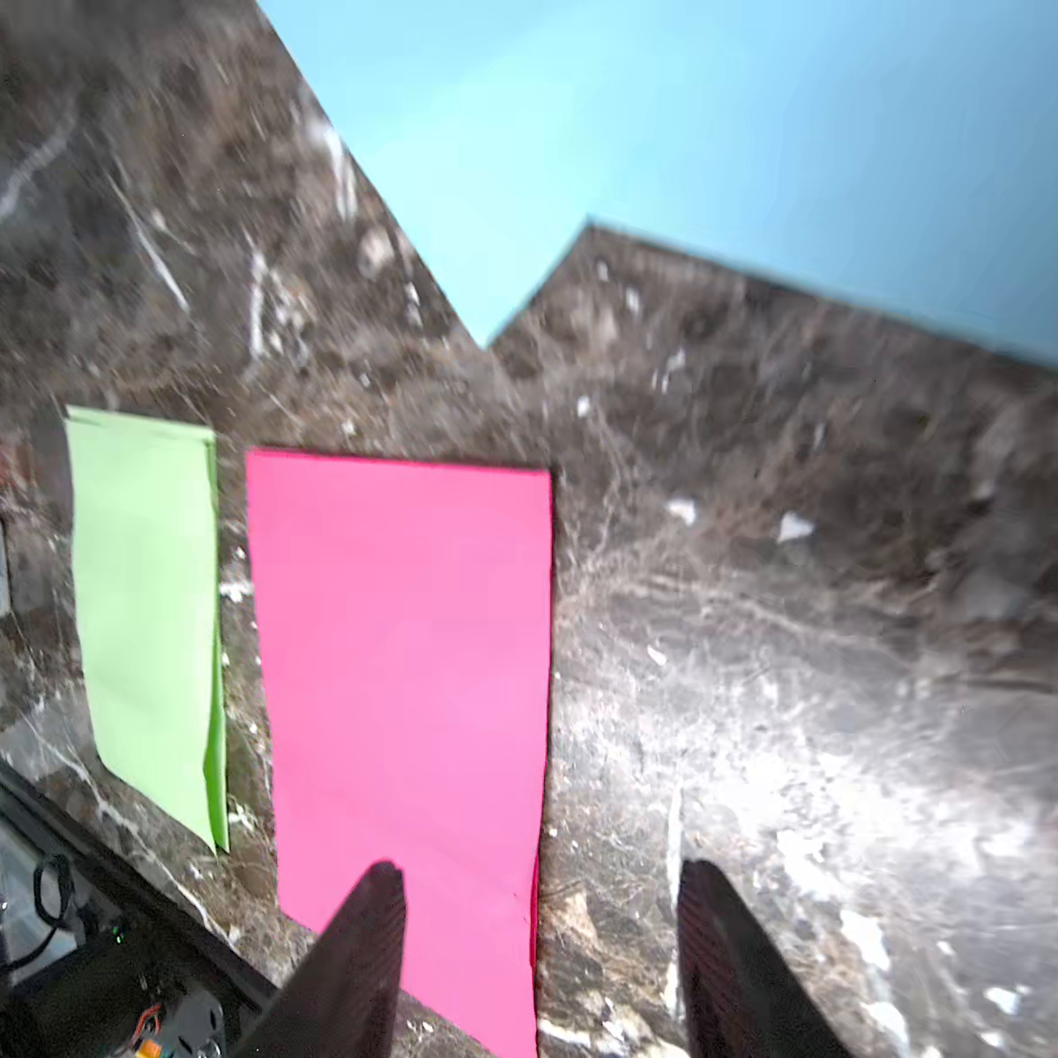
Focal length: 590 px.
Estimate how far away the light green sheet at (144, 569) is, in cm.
32.4
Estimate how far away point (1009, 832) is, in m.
0.132
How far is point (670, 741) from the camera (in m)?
0.173
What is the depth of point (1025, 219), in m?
0.116
